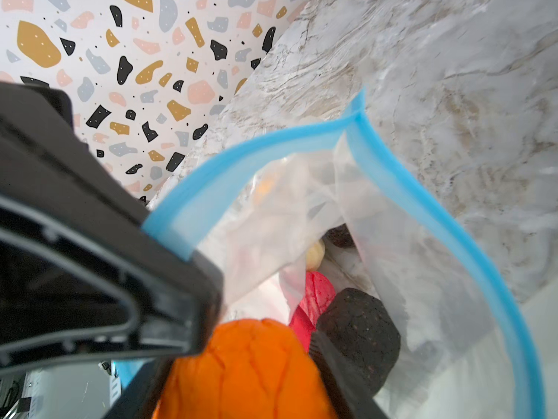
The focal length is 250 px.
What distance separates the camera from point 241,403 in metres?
0.062

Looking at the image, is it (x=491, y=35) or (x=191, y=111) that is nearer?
(x=491, y=35)

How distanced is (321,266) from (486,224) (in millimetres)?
146

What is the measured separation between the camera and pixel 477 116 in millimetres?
267

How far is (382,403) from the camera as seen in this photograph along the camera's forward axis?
23.0 cm

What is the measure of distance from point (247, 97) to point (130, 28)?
0.802 feet

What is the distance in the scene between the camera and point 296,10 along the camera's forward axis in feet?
1.787

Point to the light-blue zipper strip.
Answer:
(402, 183)

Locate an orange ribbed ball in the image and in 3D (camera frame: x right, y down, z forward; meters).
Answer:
(248, 368), at (-0.009, 0.041, 0.069)

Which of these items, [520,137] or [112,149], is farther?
[112,149]

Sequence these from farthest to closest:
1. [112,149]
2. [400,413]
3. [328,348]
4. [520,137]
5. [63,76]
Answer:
[112,149] > [63,76] > [520,137] > [400,413] > [328,348]

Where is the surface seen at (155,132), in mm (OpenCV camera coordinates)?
(-293, -171, 552)

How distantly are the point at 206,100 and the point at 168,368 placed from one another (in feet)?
1.923

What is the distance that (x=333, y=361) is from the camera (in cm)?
8.0

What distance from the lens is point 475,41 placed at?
0.292 meters

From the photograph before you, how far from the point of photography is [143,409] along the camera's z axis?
0.059 m

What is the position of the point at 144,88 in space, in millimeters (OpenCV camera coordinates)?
(-287, -240, 489)

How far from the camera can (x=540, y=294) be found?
0.208 m

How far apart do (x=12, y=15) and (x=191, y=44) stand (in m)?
0.289
